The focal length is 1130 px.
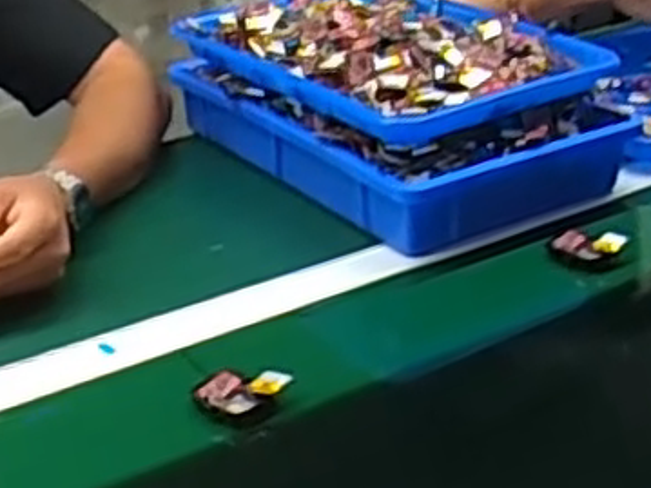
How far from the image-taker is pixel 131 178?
907 millimetres

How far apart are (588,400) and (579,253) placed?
0.77m

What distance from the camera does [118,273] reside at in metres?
0.86

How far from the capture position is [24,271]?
29.28 inches

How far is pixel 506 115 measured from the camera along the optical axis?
2.872 ft

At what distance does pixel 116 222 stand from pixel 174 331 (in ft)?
0.62

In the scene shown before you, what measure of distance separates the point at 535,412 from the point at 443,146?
80.0 cm

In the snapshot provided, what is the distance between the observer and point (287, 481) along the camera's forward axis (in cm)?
151.8

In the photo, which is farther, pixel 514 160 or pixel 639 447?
pixel 639 447

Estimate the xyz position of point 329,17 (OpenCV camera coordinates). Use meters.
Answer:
(0.002, -0.202, 1.024)

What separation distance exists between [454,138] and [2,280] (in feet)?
1.17

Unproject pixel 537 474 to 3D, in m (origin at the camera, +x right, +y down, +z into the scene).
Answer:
(0.289, 0.316, 1.561)

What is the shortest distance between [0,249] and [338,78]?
0.31 meters

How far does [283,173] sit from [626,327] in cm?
76.7

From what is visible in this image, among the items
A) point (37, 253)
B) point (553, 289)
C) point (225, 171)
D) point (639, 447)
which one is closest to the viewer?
point (37, 253)

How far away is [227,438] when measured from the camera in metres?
0.66

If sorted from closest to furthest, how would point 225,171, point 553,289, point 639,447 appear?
point 553,289 < point 225,171 < point 639,447

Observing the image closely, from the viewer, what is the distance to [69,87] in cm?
103.6

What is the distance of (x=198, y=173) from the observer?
1015mm

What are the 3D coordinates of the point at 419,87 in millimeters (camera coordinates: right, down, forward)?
(72, -120, 887)

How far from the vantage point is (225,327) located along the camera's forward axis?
0.77 metres

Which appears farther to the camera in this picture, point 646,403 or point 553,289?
point 646,403

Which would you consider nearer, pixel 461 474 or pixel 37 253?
pixel 37 253
